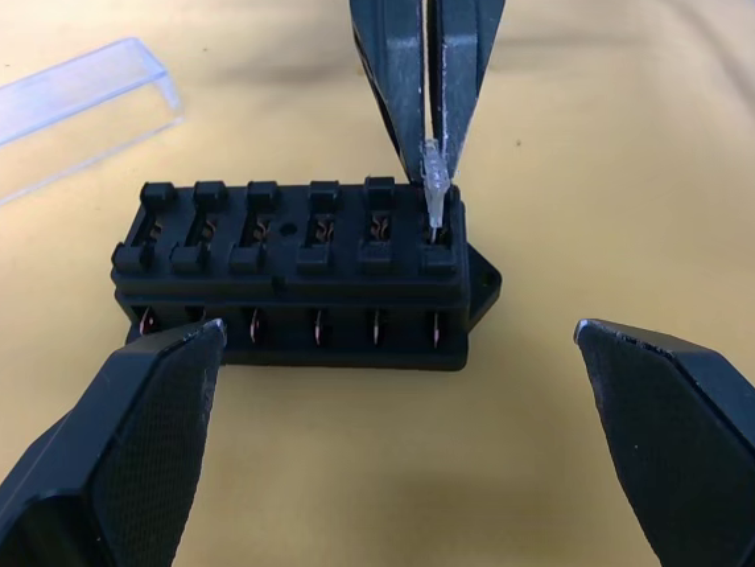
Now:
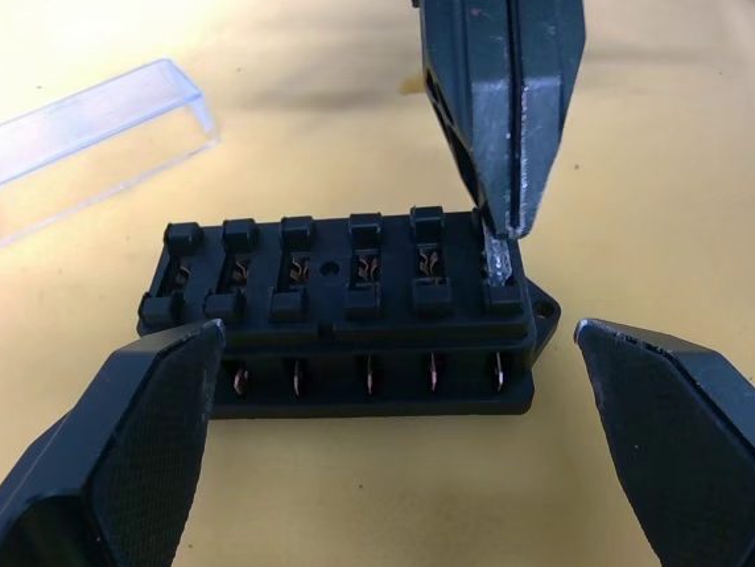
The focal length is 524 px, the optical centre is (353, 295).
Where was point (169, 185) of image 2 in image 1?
[137, 159]
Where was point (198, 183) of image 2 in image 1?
[165, 157]
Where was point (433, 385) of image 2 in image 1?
[375, 339]
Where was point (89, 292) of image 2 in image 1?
[60, 259]
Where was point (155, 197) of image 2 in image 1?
[123, 170]
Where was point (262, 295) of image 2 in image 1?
[223, 249]
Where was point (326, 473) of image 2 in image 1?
[282, 415]
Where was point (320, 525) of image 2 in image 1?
[275, 458]
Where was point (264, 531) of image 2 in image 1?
[226, 465]
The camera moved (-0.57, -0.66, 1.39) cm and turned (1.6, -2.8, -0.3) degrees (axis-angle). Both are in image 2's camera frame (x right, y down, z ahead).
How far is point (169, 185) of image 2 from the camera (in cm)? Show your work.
Same point in image 1: (137, 159)
Lens distortion: small
Corrected for the turn = (137, 159) rotated by (-1.6, 2.8, 0.3) degrees = (168, 176)
Parallax in y = 176 - 185 = -9 px, too small to triangulate
Depth by eye ≈ 19.5 cm
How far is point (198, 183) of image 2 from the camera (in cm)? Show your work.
Same point in image 1: (165, 157)
Lens distortion: small
Corrected for the turn = (165, 157) rotated by (-1.6, 2.8, 0.3) degrees = (195, 174)
Parallax in y = 174 - 183 = -9 px, too small to triangulate
Depth by eye ≈ 19.3 cm
